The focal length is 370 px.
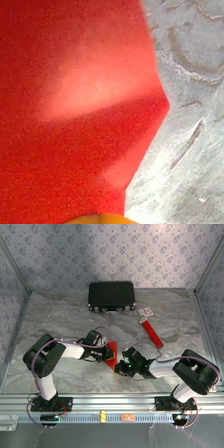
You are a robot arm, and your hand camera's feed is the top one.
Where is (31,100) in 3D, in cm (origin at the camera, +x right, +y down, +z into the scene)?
(-1.5, -0.2, 6.6)

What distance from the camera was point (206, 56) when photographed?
0.126 m

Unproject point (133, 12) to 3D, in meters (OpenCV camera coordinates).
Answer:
(0.005, -0.022, 0.082)

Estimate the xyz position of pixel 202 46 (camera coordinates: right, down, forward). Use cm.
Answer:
(2.9, -2.2, 12.0)

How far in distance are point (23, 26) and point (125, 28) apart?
0.093 feet

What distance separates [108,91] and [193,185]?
8.5 cm

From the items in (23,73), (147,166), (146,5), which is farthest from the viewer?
(147,166)

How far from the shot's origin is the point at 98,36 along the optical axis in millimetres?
75

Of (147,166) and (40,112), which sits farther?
(147,166)

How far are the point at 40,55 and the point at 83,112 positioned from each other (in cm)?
1.9

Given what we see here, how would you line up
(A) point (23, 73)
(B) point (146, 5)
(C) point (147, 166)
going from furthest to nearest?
(C) point (147, 166) → (B) point (146, 5) → (A) point (23, 73)

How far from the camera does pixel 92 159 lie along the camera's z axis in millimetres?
86

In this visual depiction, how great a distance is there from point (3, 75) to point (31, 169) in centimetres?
2.1

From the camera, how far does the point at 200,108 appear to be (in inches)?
5.31

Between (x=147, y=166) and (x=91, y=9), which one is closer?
(x=91, y=9)

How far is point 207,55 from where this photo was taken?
126mm

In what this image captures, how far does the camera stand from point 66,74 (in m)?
0.071

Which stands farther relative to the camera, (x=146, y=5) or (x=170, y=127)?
(x=170, y=127)

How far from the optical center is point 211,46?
4.96 inches

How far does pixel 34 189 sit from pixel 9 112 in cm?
1.9

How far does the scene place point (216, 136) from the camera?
15.9 cm

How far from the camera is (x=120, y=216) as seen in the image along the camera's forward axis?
88 mm
